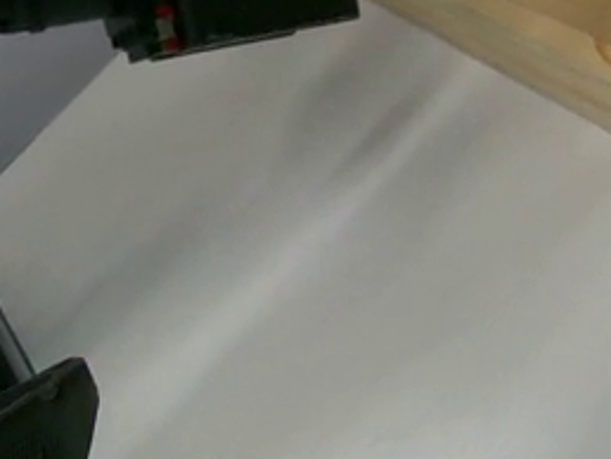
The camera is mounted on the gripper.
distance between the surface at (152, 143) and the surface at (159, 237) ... 10.1 cm
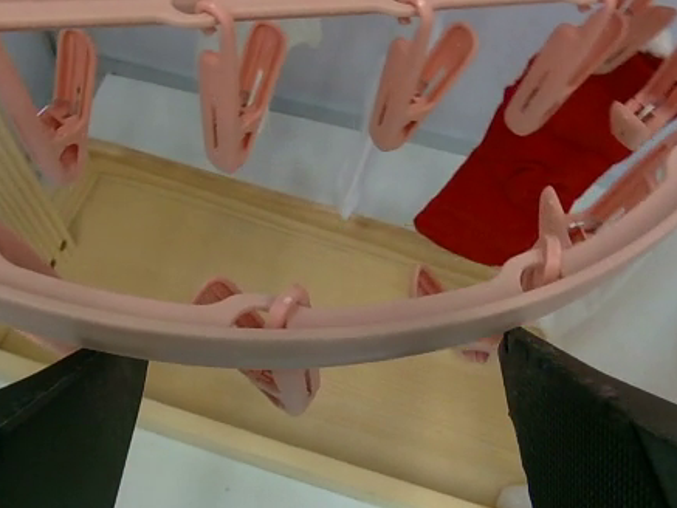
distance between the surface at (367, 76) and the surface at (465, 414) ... 35.9 cm
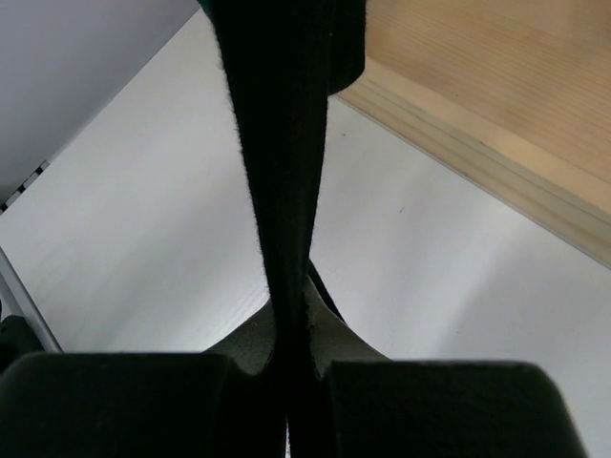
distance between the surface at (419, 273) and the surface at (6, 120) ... 49.3 cm
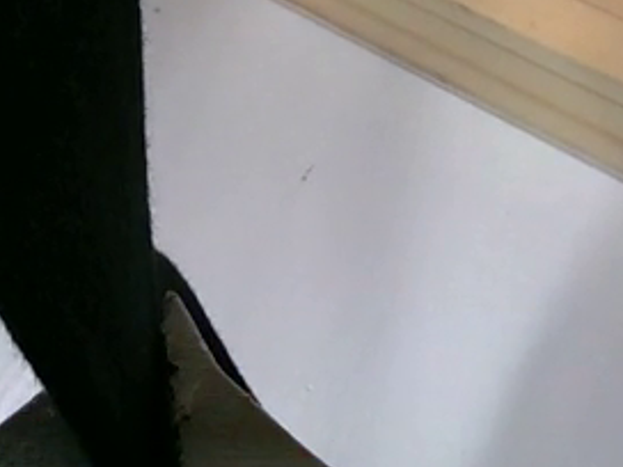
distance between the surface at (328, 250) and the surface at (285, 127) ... 4.5 cm
